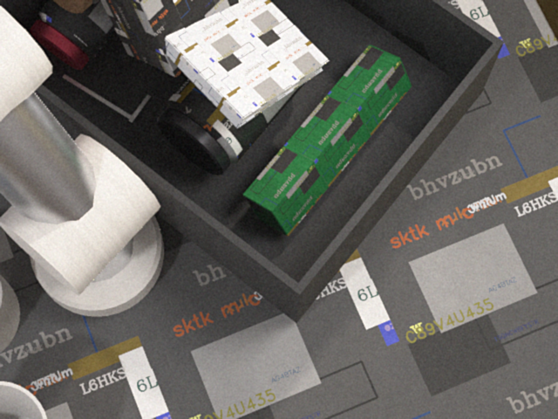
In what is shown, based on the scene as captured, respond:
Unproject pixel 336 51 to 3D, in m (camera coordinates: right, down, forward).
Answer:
(0.058, -0.159, 1.229)

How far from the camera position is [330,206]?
1181 millimetres

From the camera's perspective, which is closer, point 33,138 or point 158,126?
point 33,138

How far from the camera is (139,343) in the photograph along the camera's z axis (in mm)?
1144

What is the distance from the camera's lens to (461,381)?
1.14m

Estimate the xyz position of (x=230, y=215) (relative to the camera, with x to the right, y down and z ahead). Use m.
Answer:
(-0.047, 0.005, 1.178)

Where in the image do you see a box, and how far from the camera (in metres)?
(328, 140), 1.142 metres

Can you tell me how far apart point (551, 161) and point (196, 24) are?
0.38m

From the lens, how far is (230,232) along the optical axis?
105.1 centimetres

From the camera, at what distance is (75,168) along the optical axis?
3.205 ft

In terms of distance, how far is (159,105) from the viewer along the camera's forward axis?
3.972 feet

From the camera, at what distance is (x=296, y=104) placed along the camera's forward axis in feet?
3.98

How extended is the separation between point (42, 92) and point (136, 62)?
15.8 centimetres

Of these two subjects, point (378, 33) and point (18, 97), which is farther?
point (378, 33)

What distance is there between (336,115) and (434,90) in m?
0.12

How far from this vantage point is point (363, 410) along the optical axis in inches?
44.38

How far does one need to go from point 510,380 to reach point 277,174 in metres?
0.29

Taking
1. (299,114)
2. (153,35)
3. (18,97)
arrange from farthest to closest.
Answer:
(299,114) → (153,35) → (18,97)
